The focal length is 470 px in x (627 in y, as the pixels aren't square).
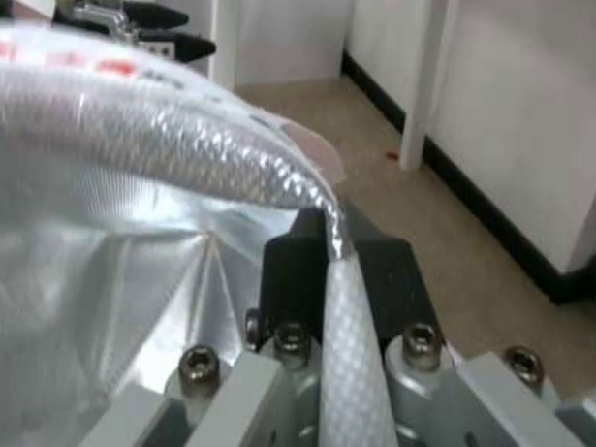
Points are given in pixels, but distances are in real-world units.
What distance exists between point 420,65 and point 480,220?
0.31 metres

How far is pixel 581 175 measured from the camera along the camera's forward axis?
0.88 m

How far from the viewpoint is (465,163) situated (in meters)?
1.15

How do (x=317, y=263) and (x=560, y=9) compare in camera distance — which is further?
(x=560, y=9)

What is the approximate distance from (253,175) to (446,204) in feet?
3.59

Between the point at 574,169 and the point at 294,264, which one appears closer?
the point at 294,264

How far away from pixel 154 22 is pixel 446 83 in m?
0.97

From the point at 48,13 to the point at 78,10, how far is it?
20 millimetres

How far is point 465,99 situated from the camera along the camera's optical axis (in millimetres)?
1124

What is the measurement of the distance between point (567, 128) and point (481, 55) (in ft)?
0.80

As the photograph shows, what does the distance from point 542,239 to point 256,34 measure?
884 millimetres

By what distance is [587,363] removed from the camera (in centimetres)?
87.2

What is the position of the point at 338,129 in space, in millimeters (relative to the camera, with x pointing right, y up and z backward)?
(115, 200, -1341)

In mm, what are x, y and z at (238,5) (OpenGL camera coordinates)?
(-112, 308, -878)

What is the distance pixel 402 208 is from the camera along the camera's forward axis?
1123mm

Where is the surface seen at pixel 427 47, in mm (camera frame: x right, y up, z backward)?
(303, 309, -1097)

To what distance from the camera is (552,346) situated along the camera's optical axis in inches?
35.04

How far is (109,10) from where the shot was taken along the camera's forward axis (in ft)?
1.08

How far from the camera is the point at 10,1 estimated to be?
32.1 centimetres

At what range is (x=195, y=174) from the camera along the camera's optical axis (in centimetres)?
12.6
